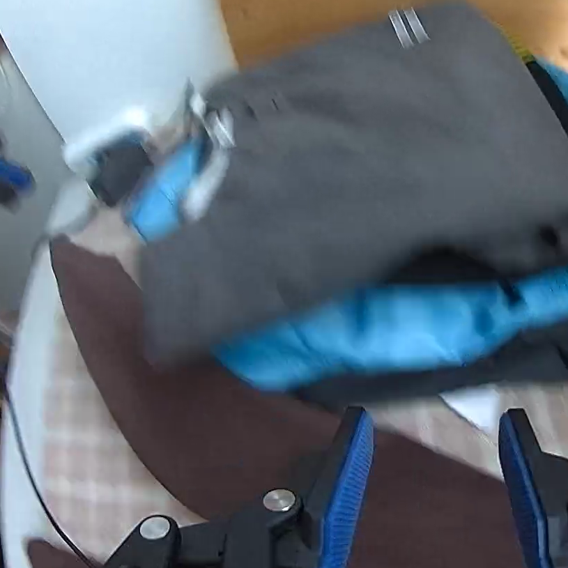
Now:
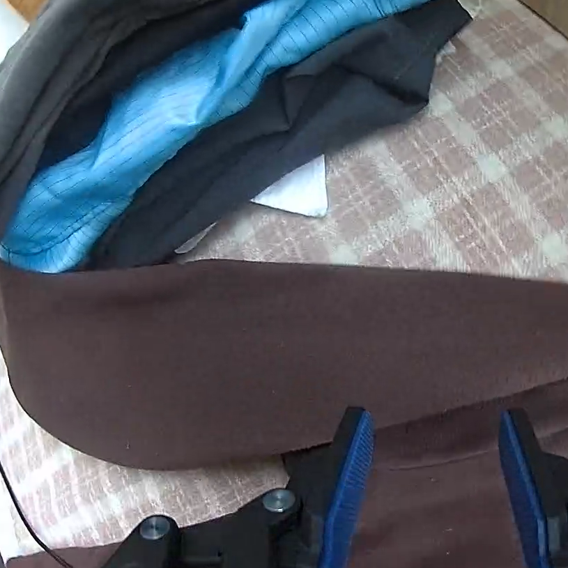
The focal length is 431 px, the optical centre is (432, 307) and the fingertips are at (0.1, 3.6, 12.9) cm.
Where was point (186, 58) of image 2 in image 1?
[455, 293]
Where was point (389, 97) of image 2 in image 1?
[563, 367]
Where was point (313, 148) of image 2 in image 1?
[496, 378]
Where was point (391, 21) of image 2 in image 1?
out of view
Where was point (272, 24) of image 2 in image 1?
[531, 302]
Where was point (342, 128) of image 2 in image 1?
[521, 373]
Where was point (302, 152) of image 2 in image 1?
[487, 377]
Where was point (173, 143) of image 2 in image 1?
[428, 361]
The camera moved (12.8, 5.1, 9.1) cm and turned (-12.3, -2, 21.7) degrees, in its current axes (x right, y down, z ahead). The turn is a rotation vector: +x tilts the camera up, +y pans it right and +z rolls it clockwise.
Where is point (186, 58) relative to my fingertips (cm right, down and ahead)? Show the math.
Match in image 1: (455, 293)
Lens distortion: too large to triangulate
Depth by eye: about 15.7 cm
Right of the camera: about -11.9 cm
Down from the camera: about -12.1 cm
Offset = (right, down, depth) - fingertips = (-11.9, -12.1, 15.7) - (0.1, 3.6, 12.9) = (-12.0, -15.7, 2.8) cm
Would the fingertips close on that exact spot? no
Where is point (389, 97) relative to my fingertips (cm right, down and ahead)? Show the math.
Match in image 1: (563, 367)
Lens distortion: too large to triangulate
Depth by eye: about 20.5 cm
Right of the camera: about -2.2 cm
Down from the camera: about -11.0 cm
Offset = (right, down, depth) - fingertips = (-2.2, -11.0, 20.5) - (0.1, 3.6, 12.9) = (-2.3, -14.6, 7.6) cm
Would the fingertips close on that exact spot? no
